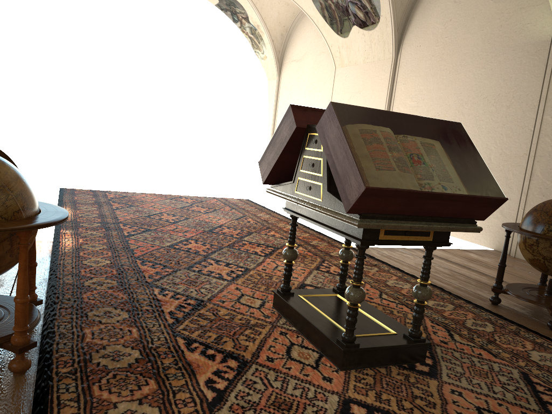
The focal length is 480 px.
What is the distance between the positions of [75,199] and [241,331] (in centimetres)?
688

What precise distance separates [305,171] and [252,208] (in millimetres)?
7267

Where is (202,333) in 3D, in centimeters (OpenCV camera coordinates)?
(-60, 96, 392)

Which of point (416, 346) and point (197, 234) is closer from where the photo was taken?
point (416, 346)

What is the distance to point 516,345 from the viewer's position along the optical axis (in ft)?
14.6

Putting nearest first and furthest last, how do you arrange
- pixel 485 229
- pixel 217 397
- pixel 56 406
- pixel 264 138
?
1. pixel 56 406
2. pixel 217 397
3. pixel 485 229
4. pixel 264 138

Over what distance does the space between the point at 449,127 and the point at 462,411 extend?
83.3 inches

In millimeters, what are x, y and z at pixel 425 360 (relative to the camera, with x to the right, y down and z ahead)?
(1206, 1164, 3867)

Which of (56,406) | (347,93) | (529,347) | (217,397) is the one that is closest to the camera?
(56,406)

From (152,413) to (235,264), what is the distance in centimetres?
347

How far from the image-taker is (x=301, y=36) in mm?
18187

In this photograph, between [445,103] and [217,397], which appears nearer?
[217,397]

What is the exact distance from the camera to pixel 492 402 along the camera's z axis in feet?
10.9

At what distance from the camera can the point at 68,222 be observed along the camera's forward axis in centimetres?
745

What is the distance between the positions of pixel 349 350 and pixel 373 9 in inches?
448

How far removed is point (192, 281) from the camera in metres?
5.27

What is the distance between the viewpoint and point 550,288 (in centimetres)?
555

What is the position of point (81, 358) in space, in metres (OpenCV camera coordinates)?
(-1.34, 0.97, 3.29)

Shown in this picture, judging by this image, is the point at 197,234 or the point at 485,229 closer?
the point at 197,234

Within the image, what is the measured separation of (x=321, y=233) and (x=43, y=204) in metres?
6.05

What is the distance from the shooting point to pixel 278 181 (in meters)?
4.57

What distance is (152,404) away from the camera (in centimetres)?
285

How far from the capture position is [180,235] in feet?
24.4
